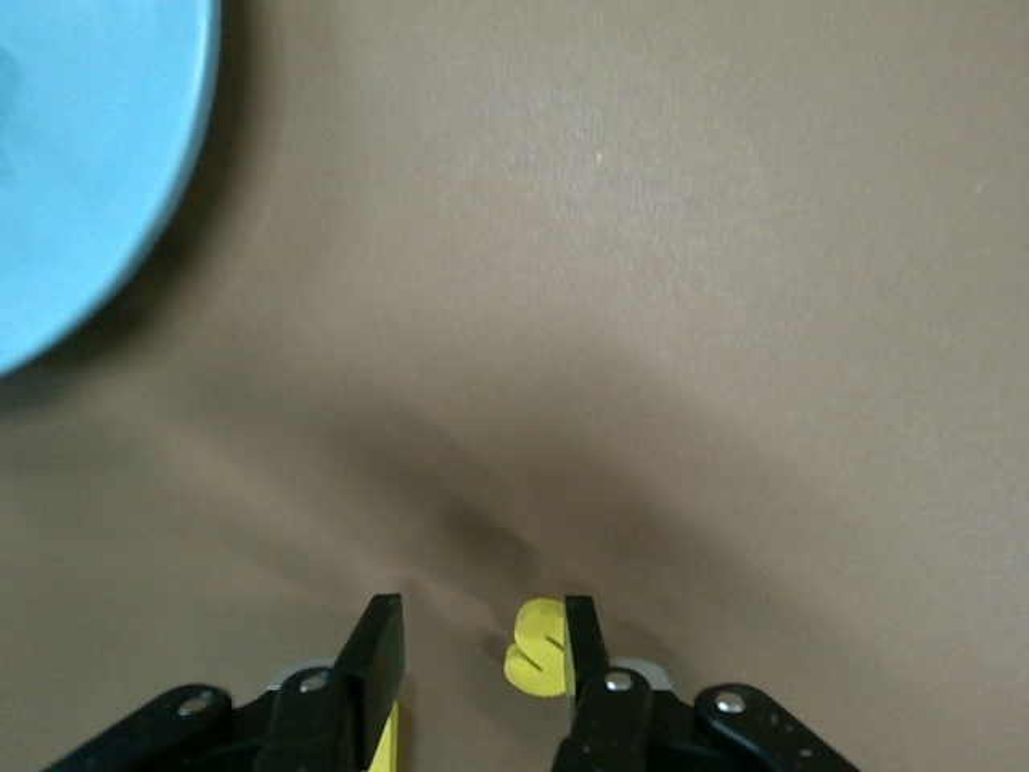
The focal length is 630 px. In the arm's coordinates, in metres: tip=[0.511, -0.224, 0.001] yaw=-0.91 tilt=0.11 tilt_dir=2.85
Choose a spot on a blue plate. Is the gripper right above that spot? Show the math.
Blue plate: pixel (105, 79)
Spot straight below the gripper: (485, 609)
Error right in the picture ≈ -0.097 m
Error up in the picture ≈ 0.145 m
Picture right, in the arm's axes = (cos(yaw), sin(yaw)) = (cos(-0.91), sin(-0.91)) = (0.614, -0.790)
Picture up, in the arm's axes = (-sin(yaw), cos(yaw)) = (0.790, 0.614)
Move = error right * picture right + error up * picture up = -0.097 * (0.614, -0.790) + 0.145 * (0.790, 0.614) = (0.055, 0.166) m
New position = tip + move = (0.511, -0.224) + (0.055, 0.166) = (0.566, -0.058) m
Distance to move = sqrt(0.055^2 + 0.166^2) = 0.175 m
Lined up (within 0.02 m)? 0.175 >= 0.02, so no
